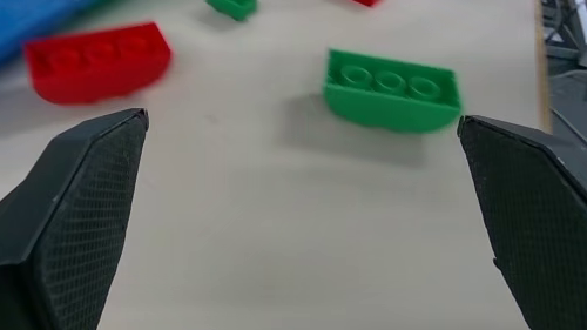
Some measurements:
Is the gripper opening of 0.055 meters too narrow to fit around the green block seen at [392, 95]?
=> No
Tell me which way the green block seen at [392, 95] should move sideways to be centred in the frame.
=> Left
